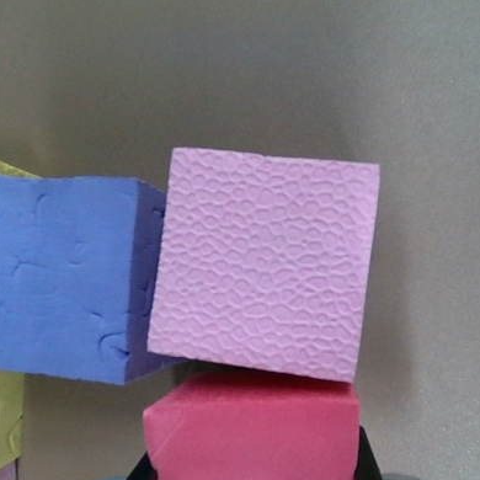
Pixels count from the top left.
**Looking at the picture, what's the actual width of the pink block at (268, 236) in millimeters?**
58

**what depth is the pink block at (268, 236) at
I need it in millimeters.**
131

